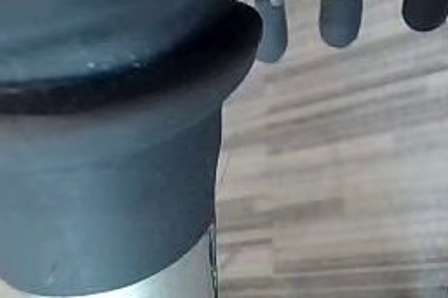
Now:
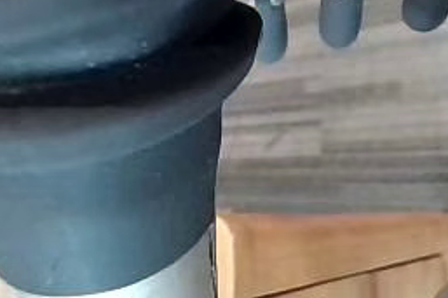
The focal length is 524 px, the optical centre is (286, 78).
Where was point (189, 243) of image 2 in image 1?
on the gripper
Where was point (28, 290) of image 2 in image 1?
on the gripper
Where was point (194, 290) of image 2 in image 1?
on the gripper
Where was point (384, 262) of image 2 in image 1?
out of view
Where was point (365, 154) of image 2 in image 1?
[314, 274]
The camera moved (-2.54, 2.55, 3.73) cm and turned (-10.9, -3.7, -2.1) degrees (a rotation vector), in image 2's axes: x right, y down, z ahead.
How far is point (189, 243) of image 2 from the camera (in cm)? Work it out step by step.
Same point in image 1: it moves with the camera, so can't triangulate
Depth ≈ 7.2 cm
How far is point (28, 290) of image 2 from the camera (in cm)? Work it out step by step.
Same point in image 1: it moves with the camera, so can't triangulate
Depth ≈ 6.5 cm
